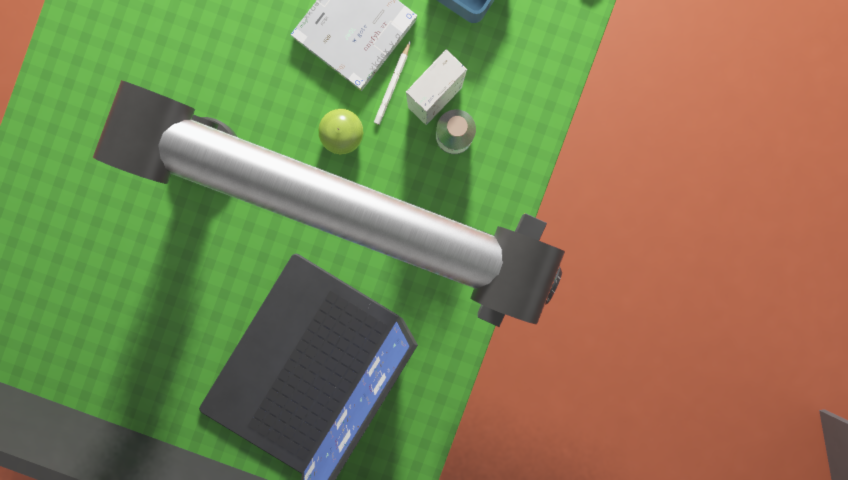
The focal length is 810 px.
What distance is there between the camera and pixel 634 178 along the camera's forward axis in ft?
7.018

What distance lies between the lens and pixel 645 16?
6.987 feet

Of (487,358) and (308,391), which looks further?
(487,358)

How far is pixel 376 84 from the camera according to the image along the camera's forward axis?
1.346 meters

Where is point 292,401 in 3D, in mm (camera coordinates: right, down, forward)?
(-218, 268, 1345)

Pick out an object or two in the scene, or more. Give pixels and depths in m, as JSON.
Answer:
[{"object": "box", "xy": [354, 34], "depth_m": 1.320}, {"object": "bottle", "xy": [455, 131], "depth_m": 1.210}]

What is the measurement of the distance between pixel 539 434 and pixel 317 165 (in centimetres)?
113.6

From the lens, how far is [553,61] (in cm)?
134.5

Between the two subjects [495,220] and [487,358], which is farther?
[487,358]

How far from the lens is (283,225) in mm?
1351

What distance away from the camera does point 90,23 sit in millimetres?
1345

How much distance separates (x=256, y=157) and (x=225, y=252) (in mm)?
517

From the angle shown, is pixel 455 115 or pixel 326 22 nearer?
pixel 455 115

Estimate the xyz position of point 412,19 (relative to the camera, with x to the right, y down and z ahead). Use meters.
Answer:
(-0.019, -0.358, 1.319)

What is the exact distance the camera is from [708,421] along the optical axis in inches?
84.74

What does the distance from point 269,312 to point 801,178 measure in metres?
1.508

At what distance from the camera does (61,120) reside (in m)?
1.348

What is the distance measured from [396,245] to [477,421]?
136.6cm
